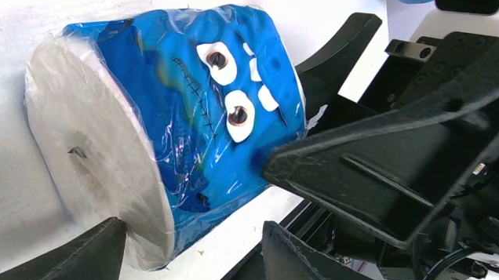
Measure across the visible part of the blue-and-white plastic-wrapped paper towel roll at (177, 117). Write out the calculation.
Actual size ~ 13.8 cm
Edges: (51, 174), (292, 66)
Size in the image = sqrt((292 - 51)**2 + (174 - 66)**2) = 264 px
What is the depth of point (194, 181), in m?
0.130
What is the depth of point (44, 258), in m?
0.096
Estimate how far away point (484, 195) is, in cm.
21.4
